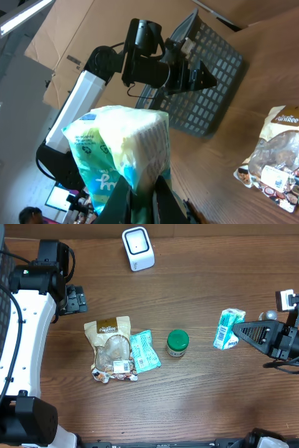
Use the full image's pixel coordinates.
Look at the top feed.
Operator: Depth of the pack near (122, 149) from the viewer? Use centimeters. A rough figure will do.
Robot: 8 centimeters
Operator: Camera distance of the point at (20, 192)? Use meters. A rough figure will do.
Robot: 3.25 meters
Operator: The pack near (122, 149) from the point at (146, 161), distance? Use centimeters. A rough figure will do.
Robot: 1 centimeter
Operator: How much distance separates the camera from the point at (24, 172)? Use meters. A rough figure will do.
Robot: 3.24 meters
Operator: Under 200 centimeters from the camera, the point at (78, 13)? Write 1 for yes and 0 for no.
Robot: 1
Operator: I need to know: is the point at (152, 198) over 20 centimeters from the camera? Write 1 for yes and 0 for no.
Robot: 0
